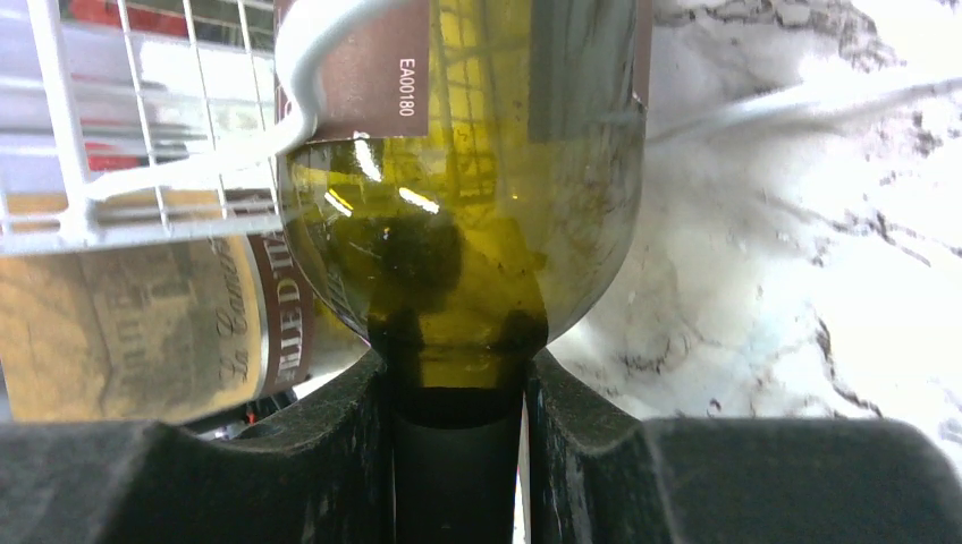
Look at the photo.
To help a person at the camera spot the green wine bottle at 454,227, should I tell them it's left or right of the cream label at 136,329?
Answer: right
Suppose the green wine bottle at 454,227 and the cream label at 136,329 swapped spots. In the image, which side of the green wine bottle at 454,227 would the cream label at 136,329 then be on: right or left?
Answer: right
